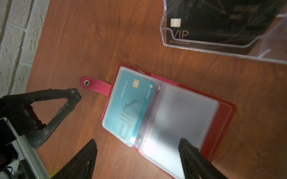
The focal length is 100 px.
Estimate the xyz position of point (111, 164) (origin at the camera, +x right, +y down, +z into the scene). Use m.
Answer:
(-0.043, 0.119, 0.167)

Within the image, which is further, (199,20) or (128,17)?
(128,17)

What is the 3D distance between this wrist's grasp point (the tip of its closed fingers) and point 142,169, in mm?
77

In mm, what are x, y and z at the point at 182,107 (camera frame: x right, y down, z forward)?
(52, 23, 117)

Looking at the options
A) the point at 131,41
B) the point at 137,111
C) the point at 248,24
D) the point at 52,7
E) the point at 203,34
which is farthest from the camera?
the point at 52,7

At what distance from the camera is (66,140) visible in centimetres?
22.8

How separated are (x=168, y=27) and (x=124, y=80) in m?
0.085

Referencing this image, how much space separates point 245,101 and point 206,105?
0.038m

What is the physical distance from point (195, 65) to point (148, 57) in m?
0.065

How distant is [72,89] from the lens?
126 mm

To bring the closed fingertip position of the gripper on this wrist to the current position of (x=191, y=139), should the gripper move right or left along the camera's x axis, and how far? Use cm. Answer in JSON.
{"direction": "right", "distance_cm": 6.1}

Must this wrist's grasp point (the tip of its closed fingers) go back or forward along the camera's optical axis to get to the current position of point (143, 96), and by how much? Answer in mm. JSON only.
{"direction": "forward", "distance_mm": 42}

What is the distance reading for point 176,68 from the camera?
0.445ft

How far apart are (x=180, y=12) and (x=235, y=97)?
3.98 inches

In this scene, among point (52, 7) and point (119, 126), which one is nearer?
point (119, 126)

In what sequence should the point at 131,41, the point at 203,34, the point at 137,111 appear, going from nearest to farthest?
1. the point at 203,34
2. the point at 137,111
3. the point at 131,41

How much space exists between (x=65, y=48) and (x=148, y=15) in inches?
9.22

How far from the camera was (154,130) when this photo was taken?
129 mm

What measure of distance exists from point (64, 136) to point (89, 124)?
88 millimetres

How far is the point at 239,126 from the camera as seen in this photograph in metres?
0.104

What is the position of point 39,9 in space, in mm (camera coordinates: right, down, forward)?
(-367, -273, 376)

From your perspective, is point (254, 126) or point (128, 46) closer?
point (254, 126)

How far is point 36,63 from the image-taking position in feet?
1.102

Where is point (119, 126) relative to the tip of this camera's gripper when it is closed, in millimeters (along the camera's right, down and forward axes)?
(-26, 4, 54)

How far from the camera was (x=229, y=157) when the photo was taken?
4.11 inches

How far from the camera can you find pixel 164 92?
0.415ft

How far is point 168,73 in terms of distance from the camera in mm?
140
